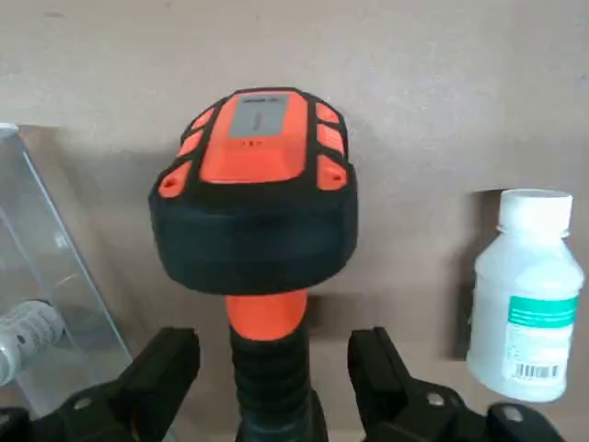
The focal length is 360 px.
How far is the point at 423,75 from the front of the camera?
176 millimetres

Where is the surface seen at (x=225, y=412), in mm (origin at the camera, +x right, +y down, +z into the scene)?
(-46, 120, 227)

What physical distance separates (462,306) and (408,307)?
3.2 centimetres

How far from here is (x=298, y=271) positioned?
8.8cm

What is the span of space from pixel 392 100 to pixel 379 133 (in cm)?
1.7

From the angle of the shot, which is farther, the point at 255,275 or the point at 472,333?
the point at 472,333

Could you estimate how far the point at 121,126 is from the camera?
7.24 inches

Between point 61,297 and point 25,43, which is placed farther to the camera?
point 61,297

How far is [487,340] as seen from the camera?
17.9 centimetres

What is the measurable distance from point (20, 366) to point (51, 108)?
13.3 cm

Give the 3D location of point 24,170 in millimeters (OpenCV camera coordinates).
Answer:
(-147, -29, 190)

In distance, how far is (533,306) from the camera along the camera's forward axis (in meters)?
0.163

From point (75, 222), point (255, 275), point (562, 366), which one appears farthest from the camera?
point (75, 222)

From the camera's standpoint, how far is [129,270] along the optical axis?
20.4 cm

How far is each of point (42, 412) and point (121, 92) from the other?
208 mm

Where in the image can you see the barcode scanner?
(253, 198)

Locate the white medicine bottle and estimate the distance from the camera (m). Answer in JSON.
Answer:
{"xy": [521, 296], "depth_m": 0.164}

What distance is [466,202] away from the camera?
0.629 feet

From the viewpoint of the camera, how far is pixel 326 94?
17.9 centimetres
